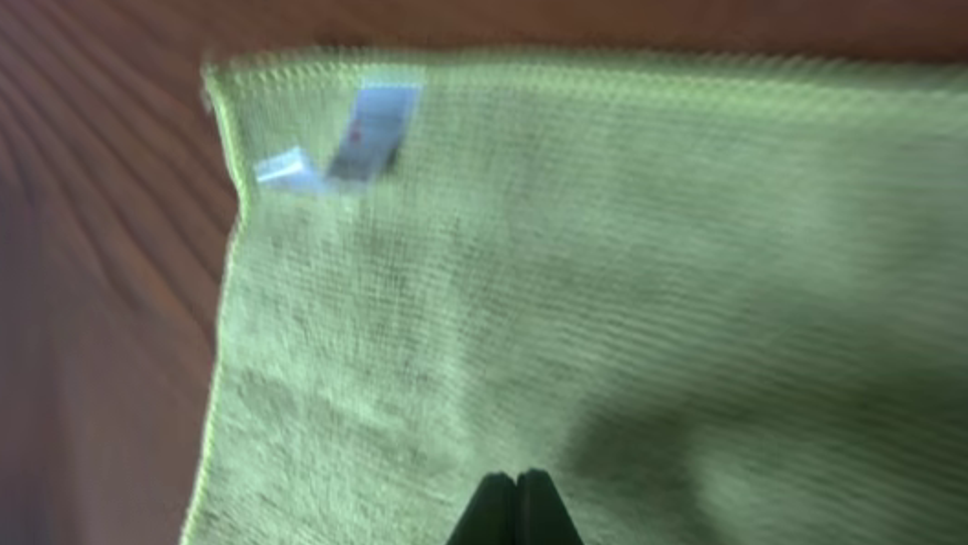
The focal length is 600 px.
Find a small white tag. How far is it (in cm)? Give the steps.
Location: (382, 109)
Edge pixels: (354, 180), (393, 85)
Size in the image = √((393 - 354)² + (180 - 85)²) = 103 px
Real size ≈ 2.4 cm
Depth = focal length · real size / size in the image = 600 · 2.4 / 103 = 14.0 cm
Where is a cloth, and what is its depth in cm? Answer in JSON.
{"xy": [704, 283], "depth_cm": 10.3}
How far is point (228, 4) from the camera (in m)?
0.17
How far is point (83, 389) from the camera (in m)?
0.21
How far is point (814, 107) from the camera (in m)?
0.09
